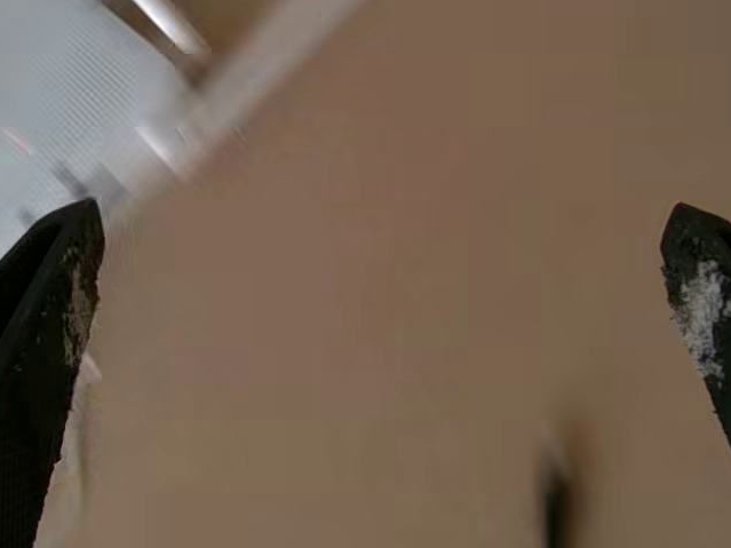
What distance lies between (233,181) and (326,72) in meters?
0.077

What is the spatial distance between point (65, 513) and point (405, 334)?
187mm

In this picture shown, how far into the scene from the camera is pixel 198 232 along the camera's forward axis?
15.44 inches

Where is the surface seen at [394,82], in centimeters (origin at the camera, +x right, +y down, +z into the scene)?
(1.3, -9.9, 38.6)

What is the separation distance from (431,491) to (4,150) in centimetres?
29.9

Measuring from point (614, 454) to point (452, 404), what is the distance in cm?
6.6

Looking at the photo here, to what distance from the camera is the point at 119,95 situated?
0.400 metres

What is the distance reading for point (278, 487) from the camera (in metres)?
0.333

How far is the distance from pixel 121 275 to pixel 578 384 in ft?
0.787

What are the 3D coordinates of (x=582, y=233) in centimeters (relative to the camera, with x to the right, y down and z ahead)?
(9.3, -1.8, 33.0)

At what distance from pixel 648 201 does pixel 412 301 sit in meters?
0.110

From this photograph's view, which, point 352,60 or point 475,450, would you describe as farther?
point 352,60

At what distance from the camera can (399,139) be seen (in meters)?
0.374

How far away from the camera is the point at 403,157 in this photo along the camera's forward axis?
370 mm

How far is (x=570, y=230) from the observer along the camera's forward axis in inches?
13.09

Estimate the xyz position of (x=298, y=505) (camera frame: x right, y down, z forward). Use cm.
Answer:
(-3.1, 10.0, 32.8)

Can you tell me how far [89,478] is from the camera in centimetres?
36.2

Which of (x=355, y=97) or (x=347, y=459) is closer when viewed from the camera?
(x=347, y=459)

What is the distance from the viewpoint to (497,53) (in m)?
0.374

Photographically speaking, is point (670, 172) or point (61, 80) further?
point (61, 80)

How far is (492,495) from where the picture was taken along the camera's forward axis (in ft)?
1.001
